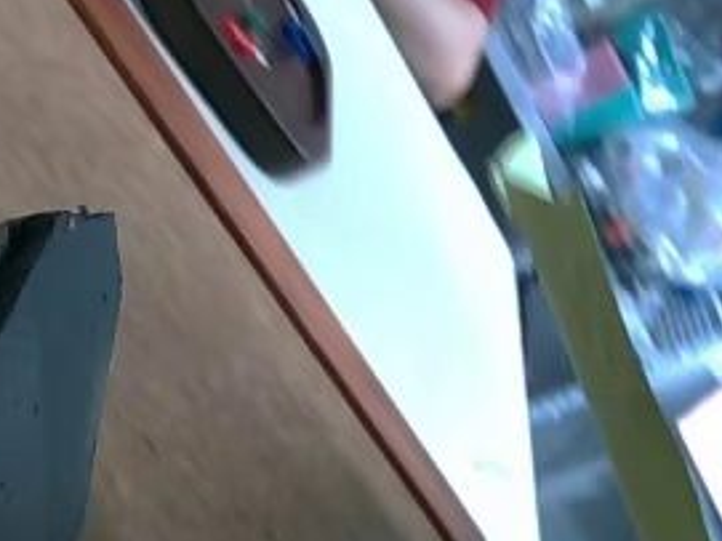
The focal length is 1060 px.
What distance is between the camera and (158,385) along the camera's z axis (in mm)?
190

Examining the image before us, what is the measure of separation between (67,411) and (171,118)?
0.159 m

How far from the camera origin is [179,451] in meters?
0.189

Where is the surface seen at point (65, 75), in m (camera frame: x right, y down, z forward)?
(-0.059, -0.039, 0.204)

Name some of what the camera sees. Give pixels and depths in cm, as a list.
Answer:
- tray [241, 22]: 30.6 cm

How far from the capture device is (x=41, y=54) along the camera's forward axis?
198 mm

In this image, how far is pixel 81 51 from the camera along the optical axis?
0.214 meters

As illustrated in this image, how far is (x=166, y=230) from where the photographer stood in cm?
21.9

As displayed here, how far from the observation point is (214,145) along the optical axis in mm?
258

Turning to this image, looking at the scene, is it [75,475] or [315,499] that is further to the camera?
[315,499]

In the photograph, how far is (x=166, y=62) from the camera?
249mm

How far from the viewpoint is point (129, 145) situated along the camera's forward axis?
0.717ft

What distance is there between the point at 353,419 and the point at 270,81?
0.341 ft

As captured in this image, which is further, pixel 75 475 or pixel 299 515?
pixel 299 515

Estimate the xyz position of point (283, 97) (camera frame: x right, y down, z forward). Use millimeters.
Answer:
(-24, -53, 315)

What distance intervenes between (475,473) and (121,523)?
231mm

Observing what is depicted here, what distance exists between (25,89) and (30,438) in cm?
12.4
